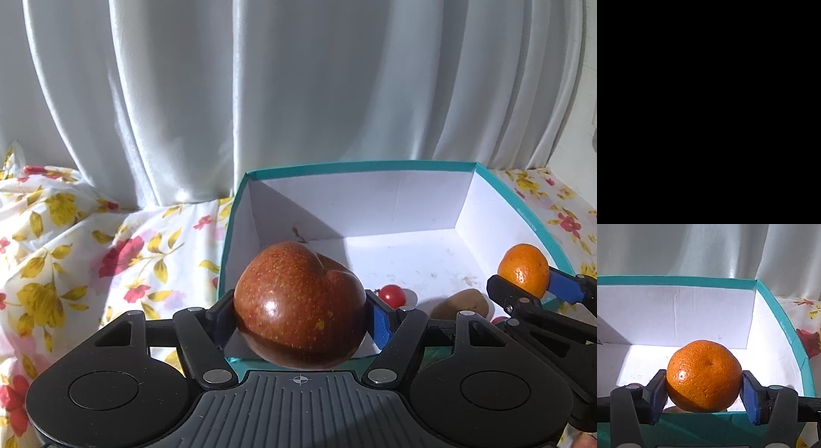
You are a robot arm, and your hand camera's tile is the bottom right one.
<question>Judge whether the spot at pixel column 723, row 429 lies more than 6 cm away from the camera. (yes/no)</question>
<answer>Yes</answer>
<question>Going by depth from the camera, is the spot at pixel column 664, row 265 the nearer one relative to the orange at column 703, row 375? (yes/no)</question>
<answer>No</answer>
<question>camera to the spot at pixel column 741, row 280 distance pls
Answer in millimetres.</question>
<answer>Around 311 mm</answer>
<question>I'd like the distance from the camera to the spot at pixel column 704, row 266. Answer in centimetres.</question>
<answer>Around 45.3 cm</answer>
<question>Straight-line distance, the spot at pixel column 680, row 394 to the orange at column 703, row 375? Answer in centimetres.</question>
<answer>Around 1.5 cm</answer>
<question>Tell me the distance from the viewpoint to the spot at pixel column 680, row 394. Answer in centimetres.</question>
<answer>Around 12.6 cm</answer>
